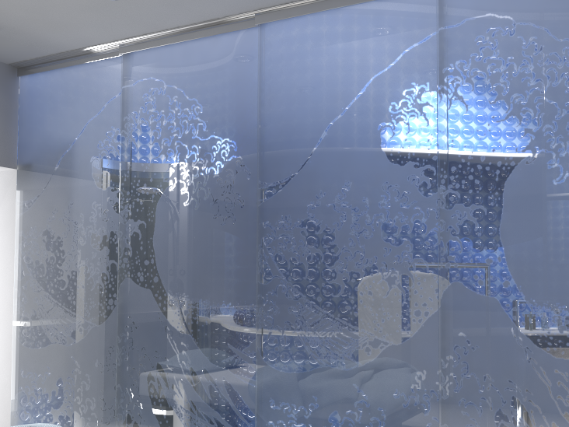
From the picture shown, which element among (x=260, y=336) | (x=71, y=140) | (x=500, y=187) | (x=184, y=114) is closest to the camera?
(x=500, y=187)

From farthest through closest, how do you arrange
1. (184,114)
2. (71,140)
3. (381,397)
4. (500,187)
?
1. (71,140)
2. (184,114)
3. (381,397)
4. (500,187)

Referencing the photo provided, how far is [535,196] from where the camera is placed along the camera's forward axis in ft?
10.3

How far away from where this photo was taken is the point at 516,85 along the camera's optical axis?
10.5 ft

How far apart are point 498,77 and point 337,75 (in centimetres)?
85

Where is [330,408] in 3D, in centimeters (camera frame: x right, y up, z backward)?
(24, -102, -357)

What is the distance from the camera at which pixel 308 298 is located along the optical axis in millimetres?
3687

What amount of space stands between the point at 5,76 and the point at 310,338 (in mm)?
3012

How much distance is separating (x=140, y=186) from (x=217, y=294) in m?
0.90

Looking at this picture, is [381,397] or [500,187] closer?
[500,187]

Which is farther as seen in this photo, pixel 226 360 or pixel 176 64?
pixel 176 64

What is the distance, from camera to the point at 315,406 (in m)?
3.62

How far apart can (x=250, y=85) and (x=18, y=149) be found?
2027 millimetres

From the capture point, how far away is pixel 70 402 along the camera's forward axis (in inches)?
180

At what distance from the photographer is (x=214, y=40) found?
4.17 meters

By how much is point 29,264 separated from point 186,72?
1827 millimetres

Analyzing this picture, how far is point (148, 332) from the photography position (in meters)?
4.26

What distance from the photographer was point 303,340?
12.1 feet

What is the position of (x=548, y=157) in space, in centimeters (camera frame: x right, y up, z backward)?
(119, 25, -311)

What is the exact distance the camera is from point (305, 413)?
3.64 metres

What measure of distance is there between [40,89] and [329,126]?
7.80 ft

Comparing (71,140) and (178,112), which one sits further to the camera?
(71,140)

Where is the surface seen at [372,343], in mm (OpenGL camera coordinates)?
(449, -660, -3486)
